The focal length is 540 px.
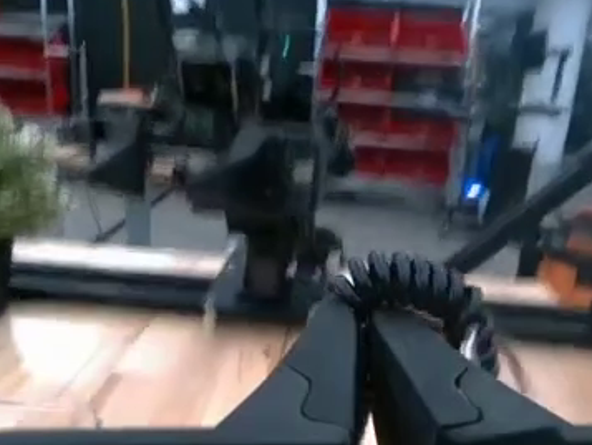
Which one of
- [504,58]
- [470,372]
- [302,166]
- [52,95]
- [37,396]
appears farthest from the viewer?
[52,95]

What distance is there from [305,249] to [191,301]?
0.135m

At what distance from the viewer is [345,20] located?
3842 millimetres

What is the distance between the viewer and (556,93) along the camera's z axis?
11.727ft

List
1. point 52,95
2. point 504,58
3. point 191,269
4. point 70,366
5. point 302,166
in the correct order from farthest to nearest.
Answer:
point 52,95 > point 504,58 > point 191,269 > point 70,366 > point 302,166

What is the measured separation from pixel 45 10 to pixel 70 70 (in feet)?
1.593

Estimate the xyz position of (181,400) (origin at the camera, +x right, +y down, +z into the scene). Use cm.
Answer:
(-9.1, 14.3, 43.1)

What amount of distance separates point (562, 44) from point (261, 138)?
393.5cm

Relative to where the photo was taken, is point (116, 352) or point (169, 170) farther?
point (116, 352)

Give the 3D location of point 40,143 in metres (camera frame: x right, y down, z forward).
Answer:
(-0.255, -0.079, 0.544)

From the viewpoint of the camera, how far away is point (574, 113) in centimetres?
382.0

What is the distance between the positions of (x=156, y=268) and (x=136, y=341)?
0.503ft

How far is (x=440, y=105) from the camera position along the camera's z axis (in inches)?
141.88

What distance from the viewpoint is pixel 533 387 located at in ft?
1.546

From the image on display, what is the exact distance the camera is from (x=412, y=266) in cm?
10.2

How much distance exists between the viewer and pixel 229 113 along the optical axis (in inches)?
15.50

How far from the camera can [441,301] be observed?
0.332 ft

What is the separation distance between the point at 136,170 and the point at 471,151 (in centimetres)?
346.1

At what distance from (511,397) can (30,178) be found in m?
0.532

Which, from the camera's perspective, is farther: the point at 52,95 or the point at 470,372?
the point at 52,95

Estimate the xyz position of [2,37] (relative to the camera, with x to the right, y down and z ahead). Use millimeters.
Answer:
(-2296, -1448, 4272)

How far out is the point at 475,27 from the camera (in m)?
3.646

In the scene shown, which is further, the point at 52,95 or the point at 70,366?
the point at 52,95
